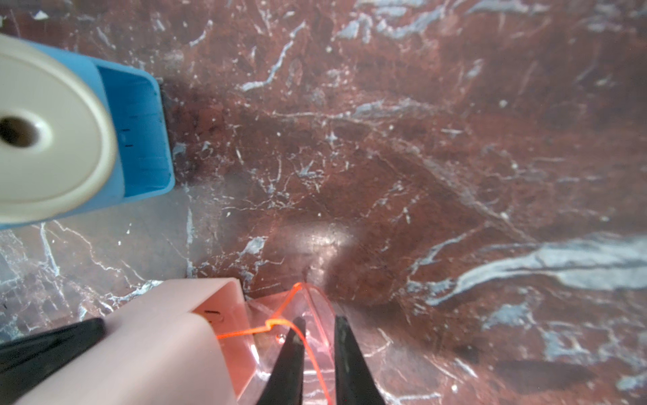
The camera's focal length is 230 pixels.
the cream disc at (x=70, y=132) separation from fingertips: 4 in.
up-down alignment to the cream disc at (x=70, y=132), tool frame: 3 in up.
